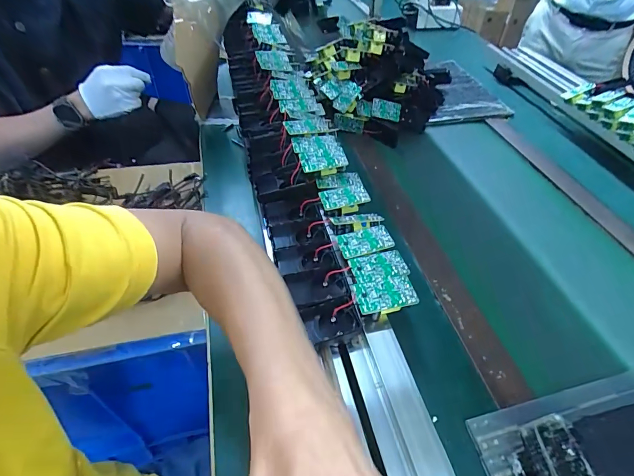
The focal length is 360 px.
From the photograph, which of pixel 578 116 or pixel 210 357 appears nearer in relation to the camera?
pixel 210 357

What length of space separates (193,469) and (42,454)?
0.749ft

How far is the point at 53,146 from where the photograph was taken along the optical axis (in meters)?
0.74

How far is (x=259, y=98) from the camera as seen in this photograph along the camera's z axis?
67.7 centimetres

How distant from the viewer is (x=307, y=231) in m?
0.48

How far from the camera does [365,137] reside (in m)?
0.76

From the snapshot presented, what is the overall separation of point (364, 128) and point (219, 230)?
522 millimetres

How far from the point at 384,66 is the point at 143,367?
0.72 m

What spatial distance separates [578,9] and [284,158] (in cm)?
118.9

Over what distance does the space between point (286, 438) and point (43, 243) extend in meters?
0.19

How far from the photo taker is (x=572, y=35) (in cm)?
112.9

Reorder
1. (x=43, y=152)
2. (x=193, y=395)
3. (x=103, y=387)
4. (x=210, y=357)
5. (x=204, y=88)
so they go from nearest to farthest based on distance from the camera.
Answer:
(x=210, y=357) < (x=103, y=387) < (x=193, y=395) < (x=43, y=152) < (x=204, y=88)

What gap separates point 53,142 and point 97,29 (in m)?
0.34

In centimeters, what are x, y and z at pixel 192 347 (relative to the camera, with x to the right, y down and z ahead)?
(-15.2, 13.7, 47.4)

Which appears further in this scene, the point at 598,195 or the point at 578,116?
the point at 578,116

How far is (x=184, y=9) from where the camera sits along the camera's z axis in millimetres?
650

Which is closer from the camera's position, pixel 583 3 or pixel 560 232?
pixel 560 232

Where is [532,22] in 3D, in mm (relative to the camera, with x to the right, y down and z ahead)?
(746, -744, 1193)

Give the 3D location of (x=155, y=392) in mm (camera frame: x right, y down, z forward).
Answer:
(-233, 226, 561)

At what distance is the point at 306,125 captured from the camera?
0.56 meters

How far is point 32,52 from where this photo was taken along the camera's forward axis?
78.6 cm

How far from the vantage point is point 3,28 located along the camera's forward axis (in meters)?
0.76

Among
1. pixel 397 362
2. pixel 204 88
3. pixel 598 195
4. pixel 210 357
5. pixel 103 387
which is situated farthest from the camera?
pixel 204 88
